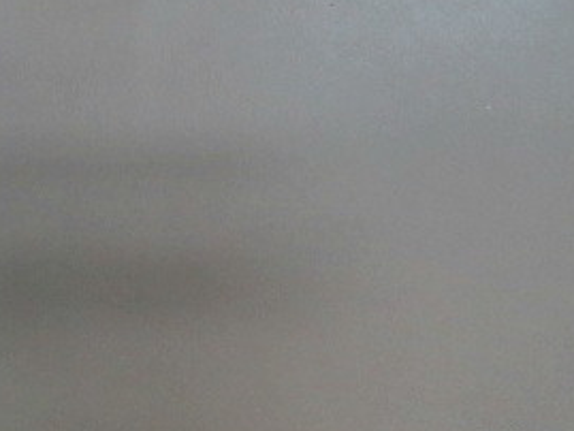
Query: what's the real distance pixel 312,310 to pixel 276,393
In cm, please.
Result: 7.3 centimetres
Query: Let me know the depth of pixel 257,193. In cm, please.
Result: 62.9 centimetres
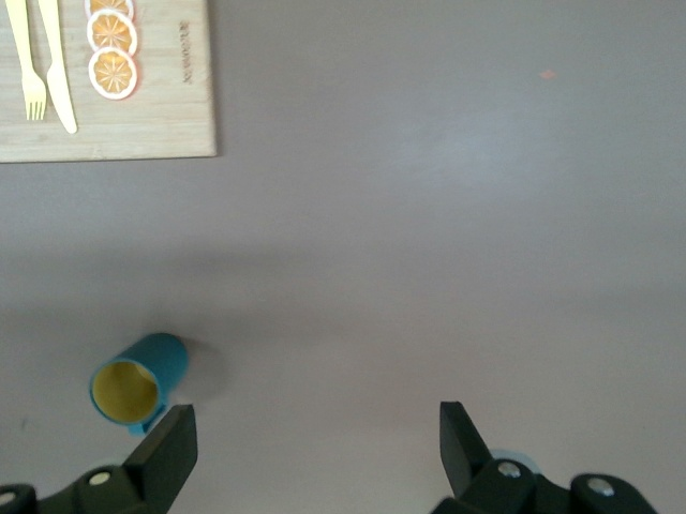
Query: what's the real distance pixel 503,42 to pixel 536,145
In cm, please.
Result: 13.0 centimetres
Query: Let me know the depth of pixel 536,145. In cm, please.
Result: 51.4 centimetres
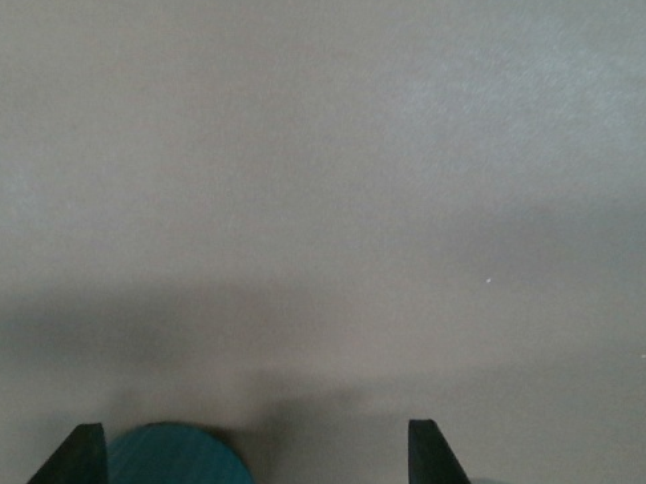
Query: what's the real distance pixel 305,448 to pixel 63,216
In cm, please.
Result: 13.6 centimetres
Query: Let me know the depth of pixel 305,448. In cm, please.
Result: 20.8 centimetres
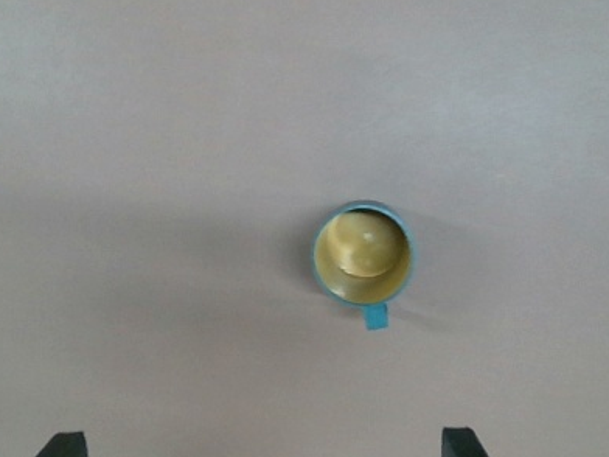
Query: what's the real distance pixel 241,244 to pixel 431,33
In cm, please.
Result: 26.2 centimetres
Query: Let me know the depth of pixel 384,106. In cm, please.
Result: 54.9 centimetres
